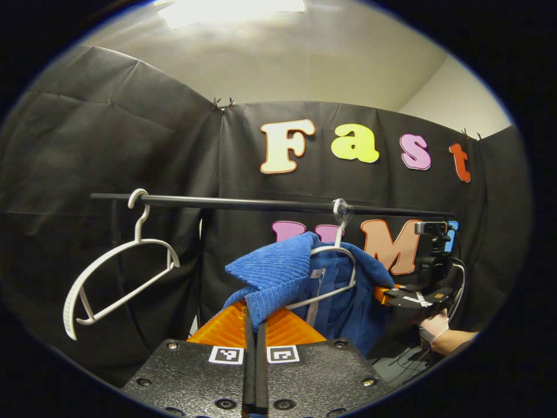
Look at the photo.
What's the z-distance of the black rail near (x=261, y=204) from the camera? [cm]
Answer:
From the viewpoint of this photo, the black rail near (x=261, y=204) is 27.3 centimeters away.
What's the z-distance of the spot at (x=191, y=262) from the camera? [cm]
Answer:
Looking through the camera, the spot at (x=191, y=262) is about 76.4 centimeters away.
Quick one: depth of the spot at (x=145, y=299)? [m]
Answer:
The estimated depth of the spot at (x=145, y=299) from the camera is 0.463 meters.
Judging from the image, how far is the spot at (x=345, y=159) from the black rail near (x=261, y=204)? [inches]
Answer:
The estimated distance from the black rail near (x=261, y=204) to the spot at (x=345, y=159) is 26.6 inches.
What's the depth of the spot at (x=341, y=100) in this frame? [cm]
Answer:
Measured from the camera, the spot at (x=341, y=100) is 97.7 centimeters away.
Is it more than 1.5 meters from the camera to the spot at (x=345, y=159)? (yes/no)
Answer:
no
